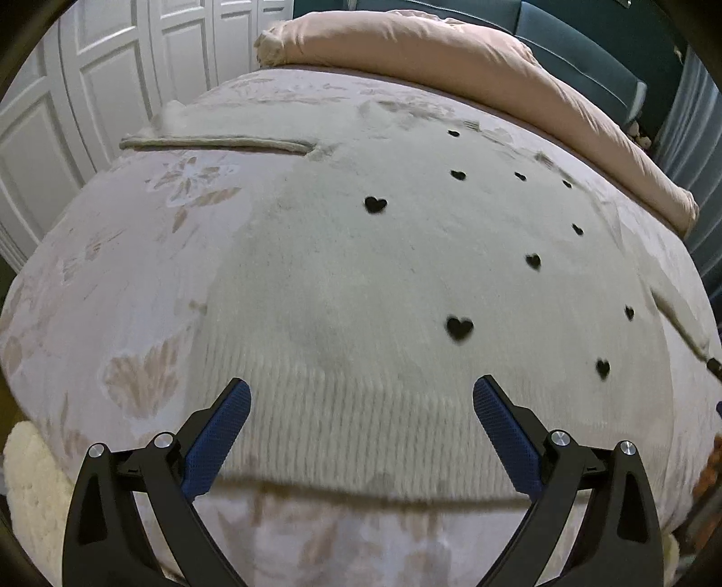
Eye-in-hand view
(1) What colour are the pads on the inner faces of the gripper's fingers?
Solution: The pads on the gripper's fingers are blue.
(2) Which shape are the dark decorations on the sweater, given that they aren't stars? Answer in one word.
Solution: Hearts
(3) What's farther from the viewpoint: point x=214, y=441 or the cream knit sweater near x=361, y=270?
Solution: The cream knit sweater near x=361, y=270.
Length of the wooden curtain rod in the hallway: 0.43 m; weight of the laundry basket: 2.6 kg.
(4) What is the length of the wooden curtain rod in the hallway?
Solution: The wooden curtain rod in the hallway is 0.43 m long.
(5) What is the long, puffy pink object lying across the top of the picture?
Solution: It is a rolled-up pink duvet.
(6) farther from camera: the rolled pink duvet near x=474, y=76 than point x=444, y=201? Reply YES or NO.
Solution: YES.
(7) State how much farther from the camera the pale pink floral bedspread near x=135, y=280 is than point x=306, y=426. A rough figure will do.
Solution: 3 cm.
